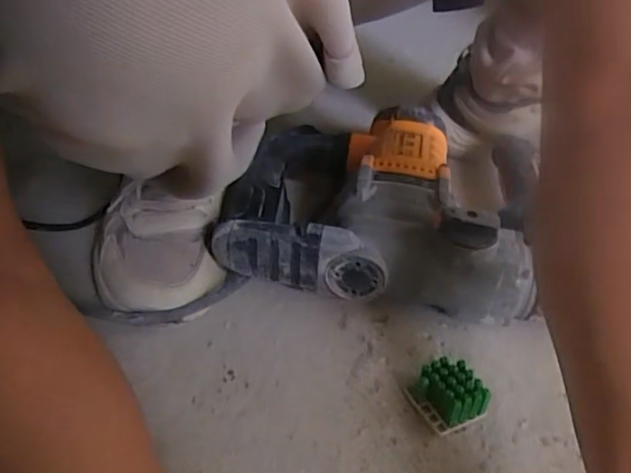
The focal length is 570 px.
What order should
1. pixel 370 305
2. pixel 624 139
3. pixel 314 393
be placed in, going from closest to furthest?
pixel 624 139
pixel 314 393
pixel 370 305

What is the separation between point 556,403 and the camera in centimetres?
40.1

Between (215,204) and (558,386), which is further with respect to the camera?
(215,204)

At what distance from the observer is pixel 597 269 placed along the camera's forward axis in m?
0.264

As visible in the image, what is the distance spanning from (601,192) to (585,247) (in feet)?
0.089

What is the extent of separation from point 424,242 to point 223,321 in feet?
0.566

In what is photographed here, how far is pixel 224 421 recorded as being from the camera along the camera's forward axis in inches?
15.31

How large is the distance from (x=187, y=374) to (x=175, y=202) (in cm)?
14.6

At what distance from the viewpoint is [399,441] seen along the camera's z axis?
0.376m

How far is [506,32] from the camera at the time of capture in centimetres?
49.2

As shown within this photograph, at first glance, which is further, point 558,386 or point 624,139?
point 558,386

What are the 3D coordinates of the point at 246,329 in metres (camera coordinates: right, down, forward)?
(-0.056, 0.074, 0.456)

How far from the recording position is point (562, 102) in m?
0.288

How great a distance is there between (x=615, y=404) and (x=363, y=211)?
0.241m

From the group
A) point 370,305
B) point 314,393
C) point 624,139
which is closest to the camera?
point 624,139

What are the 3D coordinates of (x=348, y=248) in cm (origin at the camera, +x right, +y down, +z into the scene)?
(2.4, 0.9, 42.5)

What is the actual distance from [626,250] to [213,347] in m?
0.296

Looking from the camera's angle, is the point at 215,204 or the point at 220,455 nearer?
the point at 220,455

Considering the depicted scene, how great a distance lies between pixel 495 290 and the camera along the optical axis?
0.414 metres

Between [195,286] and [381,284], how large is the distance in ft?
0.479

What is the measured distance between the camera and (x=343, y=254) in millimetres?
423

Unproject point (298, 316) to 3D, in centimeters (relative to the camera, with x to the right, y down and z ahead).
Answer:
(-1.4, 6.5, 46.5)

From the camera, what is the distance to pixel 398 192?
0.461 meters
